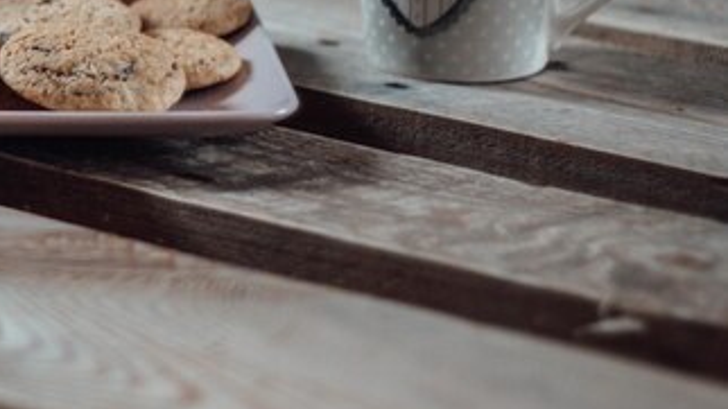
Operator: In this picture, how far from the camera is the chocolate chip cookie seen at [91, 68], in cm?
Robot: Around 92.4 centimeters.
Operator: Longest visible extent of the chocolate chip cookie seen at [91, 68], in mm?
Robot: Estimated 64 millimeters.
